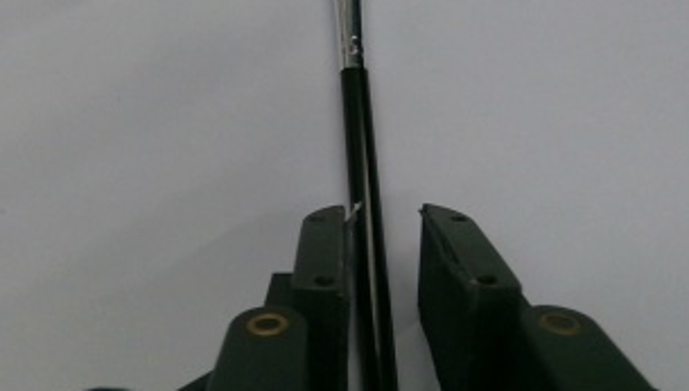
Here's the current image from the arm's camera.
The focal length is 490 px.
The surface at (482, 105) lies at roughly 13 centimetres from the camera.
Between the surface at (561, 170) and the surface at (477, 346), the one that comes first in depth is the surface at (477, 346).
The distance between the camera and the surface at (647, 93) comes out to 13 centimetres.
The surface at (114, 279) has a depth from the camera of 11 centimetres.
